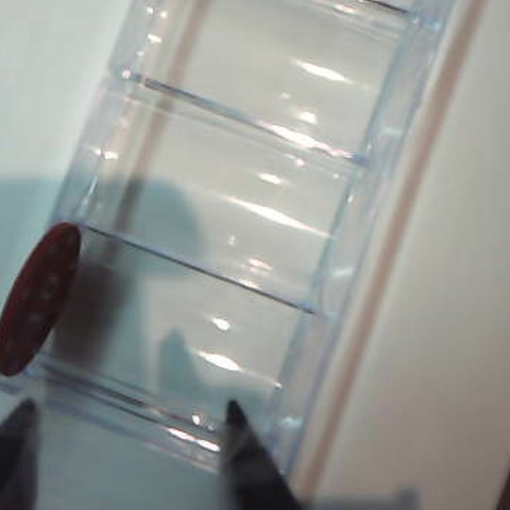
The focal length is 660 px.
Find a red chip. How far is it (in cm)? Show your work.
Location: (40, 292)
Endpoints: (0, 372), (73, 225)
Size in the image = √((73 - 0)² + (372 - 225)²) = 164 px
Real size ≈ 3.7 cm
Distance = focal length · real size / size in the image = 660 · 3.7 / 164 = 14.9 cm
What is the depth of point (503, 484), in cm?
17.8
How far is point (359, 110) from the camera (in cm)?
18.5
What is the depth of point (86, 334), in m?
0.182
